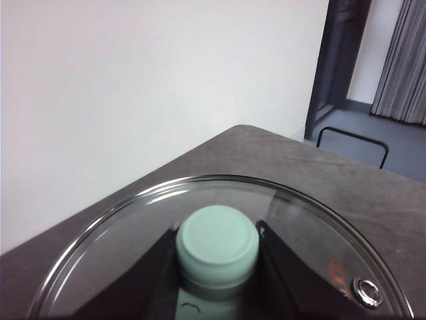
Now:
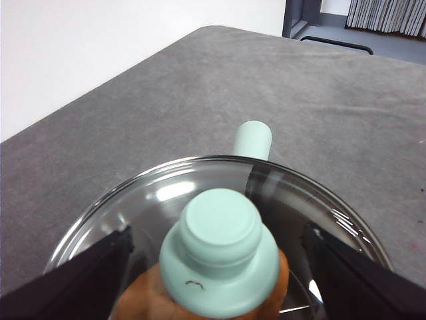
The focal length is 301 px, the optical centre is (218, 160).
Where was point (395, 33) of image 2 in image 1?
[417, 124]
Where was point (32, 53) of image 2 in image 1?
[116, 150]
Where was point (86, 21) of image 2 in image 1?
[154, 127]
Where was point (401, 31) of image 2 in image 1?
[424, 123]
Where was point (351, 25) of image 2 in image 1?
[375, 113]
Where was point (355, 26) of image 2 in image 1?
[379, 114]
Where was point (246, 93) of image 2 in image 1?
hidden
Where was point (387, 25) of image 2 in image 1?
[410, 117]
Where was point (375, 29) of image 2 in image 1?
[399, 118]
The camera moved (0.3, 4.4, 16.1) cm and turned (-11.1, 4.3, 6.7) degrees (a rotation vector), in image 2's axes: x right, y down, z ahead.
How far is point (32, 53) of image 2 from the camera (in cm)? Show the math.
In image 1: (116, 150)
Lens distortion: small
Without the rotation = (116, 150) rotated by (11.1, -4.3, -6.7) degrees = (83, 104)
Parallax in x = 83 - 32 = 51 px
Pixels from centre = 83 - 218 = -135 px
Depth = (focal length · move right - pixels from centre · move ahead) / parallax = (301 · 0.3 - (-135) · 16.1) / 51 = (90.3 - (-2173.5)) / 51 = 2263.8 / 51 = 44.4 cm
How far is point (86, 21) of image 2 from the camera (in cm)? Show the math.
In image 1: (154, 127)
Lens distortion: small
Without the rotation = (154, 127) rotated by (11.1, -4.3, -6.7) degrees = (120, 74)
Parallax in y = 74 - 21 = 53 px
Pixels from centre = 74 - 160 = -86 px
Depth = (focal length · move down - pixels from centre · move ahead) / parallax = (301 · 4.4 - (-86) · 16.1) / 53 = (1324.4 - (-1384.6)) / 53 = 2709 / 53 = 51.1 cm
